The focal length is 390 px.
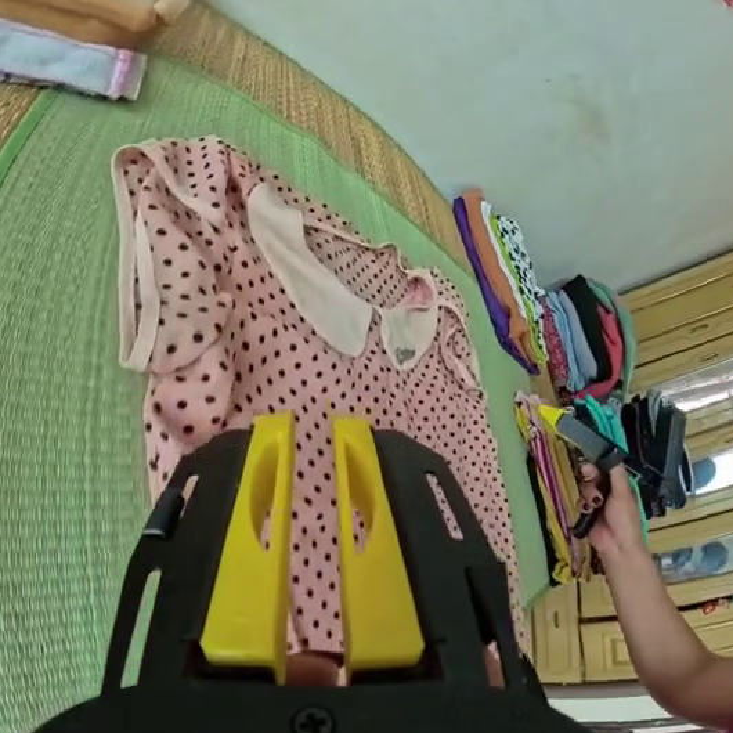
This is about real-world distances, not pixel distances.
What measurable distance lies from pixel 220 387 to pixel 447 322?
53.1 cm

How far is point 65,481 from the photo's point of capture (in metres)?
0.192

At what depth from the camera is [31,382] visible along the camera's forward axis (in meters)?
0.196

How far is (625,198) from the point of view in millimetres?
1335

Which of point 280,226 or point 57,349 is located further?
point 280,226

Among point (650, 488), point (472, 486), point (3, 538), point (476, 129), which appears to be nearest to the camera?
point (3, 538)

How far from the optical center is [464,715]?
0.042 meters

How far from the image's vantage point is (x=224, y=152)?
39.3 centimetres

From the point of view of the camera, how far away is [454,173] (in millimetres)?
1184

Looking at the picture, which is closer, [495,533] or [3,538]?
[3,538]

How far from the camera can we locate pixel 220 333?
12.02 inches

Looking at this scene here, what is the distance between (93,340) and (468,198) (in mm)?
1257

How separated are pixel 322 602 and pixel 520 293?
39.96 inches

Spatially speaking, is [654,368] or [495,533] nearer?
[495,533]

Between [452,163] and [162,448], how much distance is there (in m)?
1.215

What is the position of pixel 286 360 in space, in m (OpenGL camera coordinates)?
(-0.079, 0.007, -0.384)

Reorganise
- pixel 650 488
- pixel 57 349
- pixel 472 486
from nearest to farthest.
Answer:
1. pixel 57 349
2. pixel 472 486
3. pixel 650 488

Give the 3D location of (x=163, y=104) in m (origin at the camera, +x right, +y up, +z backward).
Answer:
(-0.238, 0.345, -0.395)

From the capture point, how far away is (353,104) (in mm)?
898

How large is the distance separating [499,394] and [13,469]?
3.205 feet

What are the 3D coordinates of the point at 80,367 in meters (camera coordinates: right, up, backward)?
(-0.201, 0.007, -0.229)

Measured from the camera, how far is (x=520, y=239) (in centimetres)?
123.3

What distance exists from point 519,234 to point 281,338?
1.118 m
